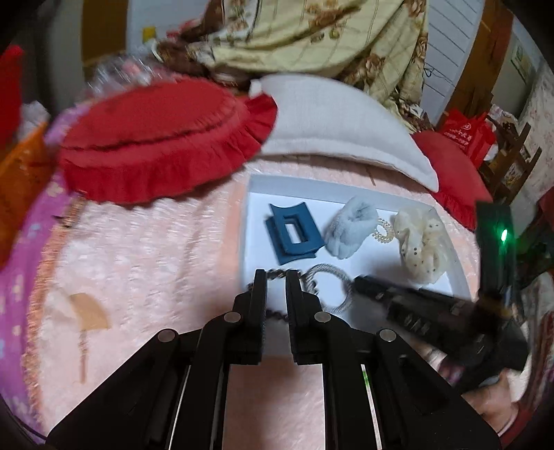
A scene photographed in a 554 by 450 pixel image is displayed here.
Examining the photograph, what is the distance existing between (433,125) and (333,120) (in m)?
1.184

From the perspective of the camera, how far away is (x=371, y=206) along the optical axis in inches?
10.06

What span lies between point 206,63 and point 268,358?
77.6cm

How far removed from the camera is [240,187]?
0.903 feet

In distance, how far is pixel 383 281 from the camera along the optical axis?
0.587 feet

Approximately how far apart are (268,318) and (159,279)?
118 mm

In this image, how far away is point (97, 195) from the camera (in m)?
0.219

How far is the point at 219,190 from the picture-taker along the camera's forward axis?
0.263 meters

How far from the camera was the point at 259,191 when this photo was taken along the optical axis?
0.936ft

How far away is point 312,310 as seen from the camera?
84 millimetres

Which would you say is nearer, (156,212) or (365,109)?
(156,212)

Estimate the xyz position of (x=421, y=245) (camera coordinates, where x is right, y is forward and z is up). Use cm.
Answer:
(20.8, 24.9, -2.6)

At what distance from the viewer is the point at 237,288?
7.92 inches

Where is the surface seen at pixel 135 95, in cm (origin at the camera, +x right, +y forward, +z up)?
(-23.3, 25.3, 22.0)

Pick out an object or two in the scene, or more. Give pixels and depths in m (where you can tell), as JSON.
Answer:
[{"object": "brown beads", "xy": [277, 275], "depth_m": 0.219}, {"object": "tray", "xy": [252, 207], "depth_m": 0.272}, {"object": "white pillow", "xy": [339, 125], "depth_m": 0.313}, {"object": "silver bracelet", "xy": [329, 273]}, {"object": "red frilled cushion", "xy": [155, 138], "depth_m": 0.213}]

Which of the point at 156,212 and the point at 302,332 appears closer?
the point at 302,332

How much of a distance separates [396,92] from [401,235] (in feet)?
2.848

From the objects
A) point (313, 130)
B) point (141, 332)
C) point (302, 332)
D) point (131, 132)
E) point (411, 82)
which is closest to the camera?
point (302, 332)
